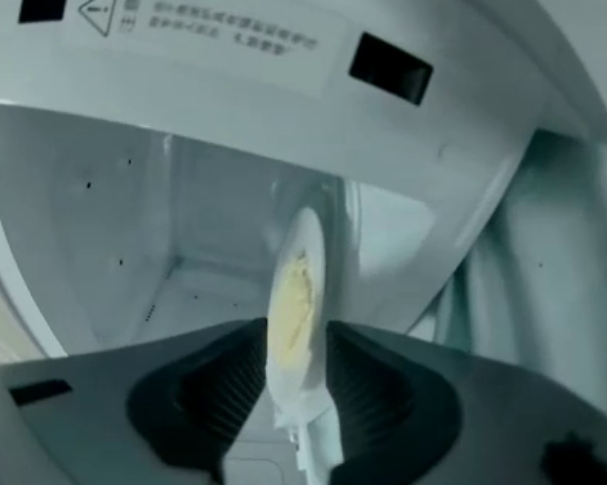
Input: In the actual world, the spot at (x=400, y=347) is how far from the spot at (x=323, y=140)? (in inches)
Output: Approximately 2.8 in
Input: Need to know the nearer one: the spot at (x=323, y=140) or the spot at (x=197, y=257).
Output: The spot at (x=323, y=140)
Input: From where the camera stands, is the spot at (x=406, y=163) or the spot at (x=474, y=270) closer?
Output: The spot at (x=406, y=163)
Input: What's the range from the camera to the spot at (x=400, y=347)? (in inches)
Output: Approximately 2.9 in
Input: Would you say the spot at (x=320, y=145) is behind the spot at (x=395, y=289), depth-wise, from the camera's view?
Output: No
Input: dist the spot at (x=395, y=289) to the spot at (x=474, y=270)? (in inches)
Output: Approximately 1.5 in
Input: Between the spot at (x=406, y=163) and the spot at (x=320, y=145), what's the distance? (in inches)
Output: Approximately 1.2 in
